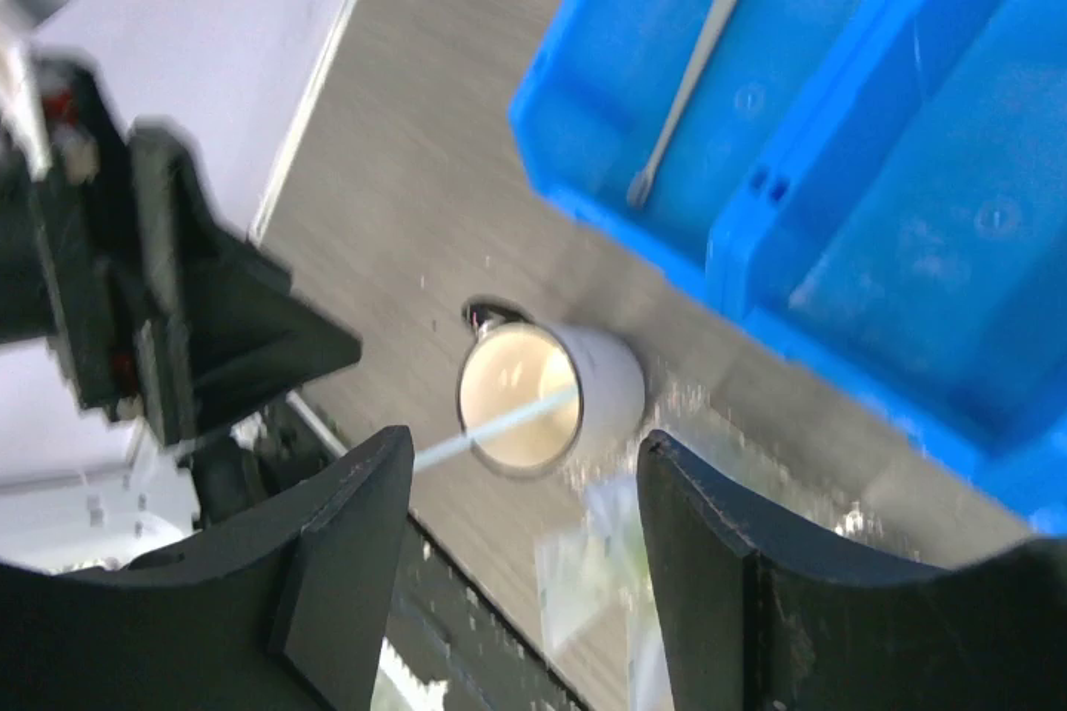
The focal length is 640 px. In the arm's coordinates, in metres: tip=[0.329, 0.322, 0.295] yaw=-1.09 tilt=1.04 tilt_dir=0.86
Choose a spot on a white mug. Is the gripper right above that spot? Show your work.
White mug: at (529, 359)
Where the gripper would land: (777, 415)
Error right in the image ≈ -0.120 m
Error up in the image ≈ 0.033 m
Image right, in the arm's axes = (cos(yaw), sin(yaw)) = (cos(-1.09), sin(-1.09)) = (0.462, -0.887)
Image up, in the arm's axes = (-sin(yaw), cos(yaw)) = (0.887, 0.462)
Move = error right × image right + error up × image up = -0.120 × (0.462, -0.887) + 0.033 × (0.887, 0.462) = (-0.026, 0.122) m
Target = tip + move = (0.329, 0.322) + (-0.026, 0.122) = (0.303, 0.444) m
Length of the move = √((-0.026)² + 0.122²) = 0.125 m
Lined up (within 0.02 m)? 0.125 ≥ 0.02, so no
